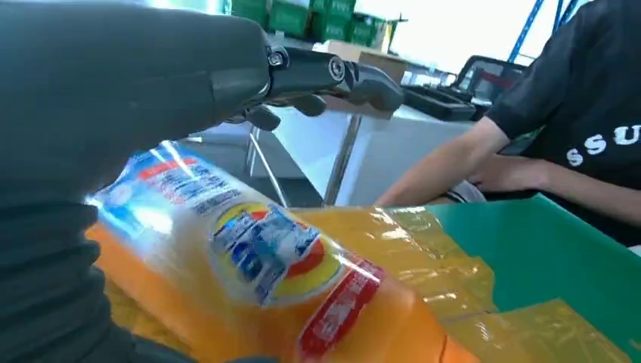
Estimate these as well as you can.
From the camera, how far is the surface at <547, 94> (centimeters)? Number only.
=> 56.7
From the camera, how far is the surface at <537, 97> (centimeters)? Number only.
=> 57.1
So how far is the surface at <537, 97> from the surface at <547, 94> (centimeters)? Number only.
=> 1.6
